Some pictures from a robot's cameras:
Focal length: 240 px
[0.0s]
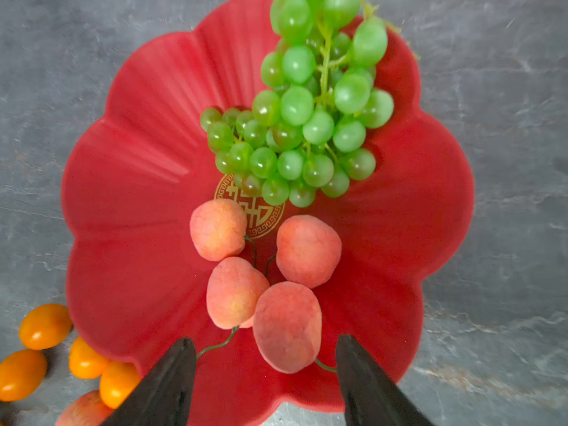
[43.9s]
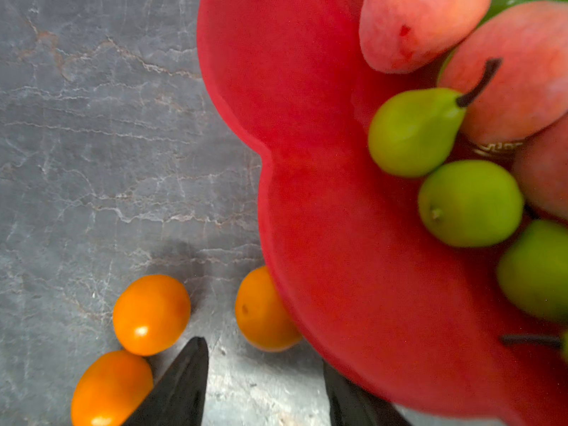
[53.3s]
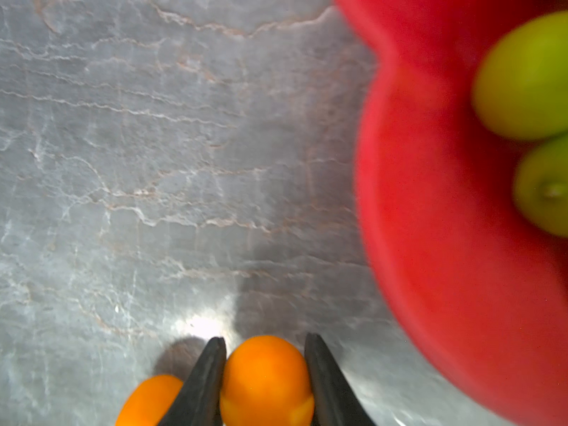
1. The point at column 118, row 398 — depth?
Approximately 112 mm
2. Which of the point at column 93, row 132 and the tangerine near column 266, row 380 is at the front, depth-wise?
The tangerine near column 266, row 380
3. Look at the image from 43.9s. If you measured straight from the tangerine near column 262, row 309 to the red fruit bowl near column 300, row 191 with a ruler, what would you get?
Approximately 45 mm
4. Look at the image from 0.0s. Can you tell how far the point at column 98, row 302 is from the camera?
Approximately 148 mm
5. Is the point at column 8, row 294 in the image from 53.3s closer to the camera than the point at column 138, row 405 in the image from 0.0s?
No
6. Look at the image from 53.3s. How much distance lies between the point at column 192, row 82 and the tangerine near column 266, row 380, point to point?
Approximately 111 mm
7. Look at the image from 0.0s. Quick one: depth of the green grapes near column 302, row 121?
Approximately 133 mm
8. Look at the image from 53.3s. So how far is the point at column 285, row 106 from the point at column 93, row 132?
Approximately 89 mm
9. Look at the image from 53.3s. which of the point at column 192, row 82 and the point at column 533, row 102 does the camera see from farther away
The point at column 192, row 82
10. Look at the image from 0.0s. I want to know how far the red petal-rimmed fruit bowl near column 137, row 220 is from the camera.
Approximately 181 mm
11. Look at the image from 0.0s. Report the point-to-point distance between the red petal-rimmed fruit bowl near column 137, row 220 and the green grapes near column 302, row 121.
Approximately 145 mm
